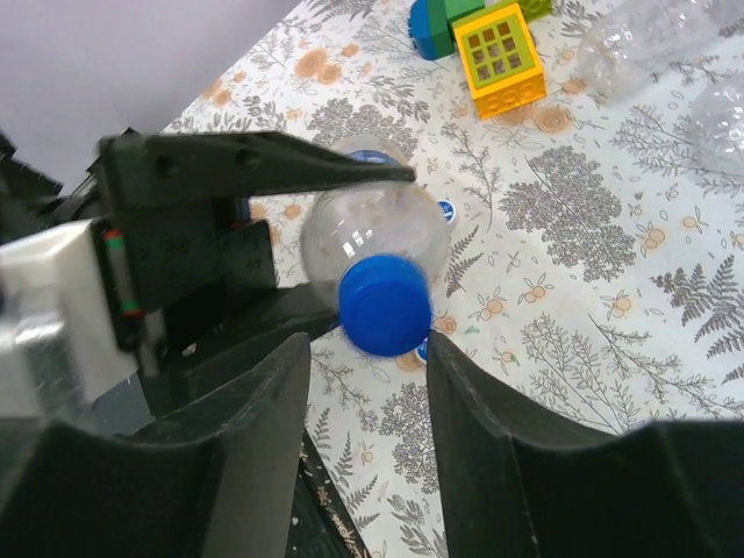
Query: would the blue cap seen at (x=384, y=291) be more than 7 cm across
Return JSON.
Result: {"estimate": false}
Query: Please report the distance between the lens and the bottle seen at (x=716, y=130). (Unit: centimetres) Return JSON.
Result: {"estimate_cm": 35}
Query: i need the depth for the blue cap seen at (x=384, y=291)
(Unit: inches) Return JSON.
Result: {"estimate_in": 5}
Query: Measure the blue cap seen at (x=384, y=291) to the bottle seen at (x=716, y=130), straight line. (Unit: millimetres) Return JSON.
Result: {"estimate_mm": 360}
